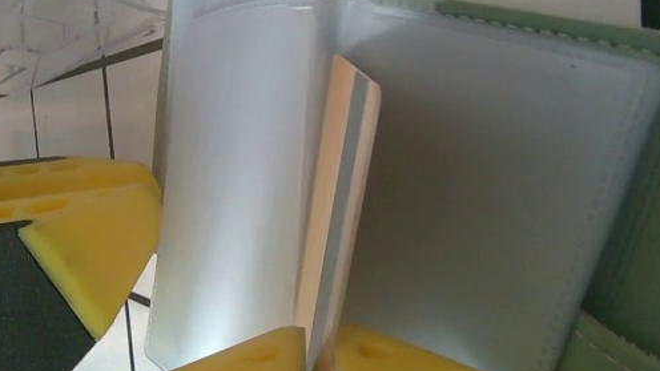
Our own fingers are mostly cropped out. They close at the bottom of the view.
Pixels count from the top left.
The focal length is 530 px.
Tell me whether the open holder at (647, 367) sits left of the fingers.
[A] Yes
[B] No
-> B
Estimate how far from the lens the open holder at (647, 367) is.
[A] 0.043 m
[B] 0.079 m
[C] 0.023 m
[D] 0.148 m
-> B
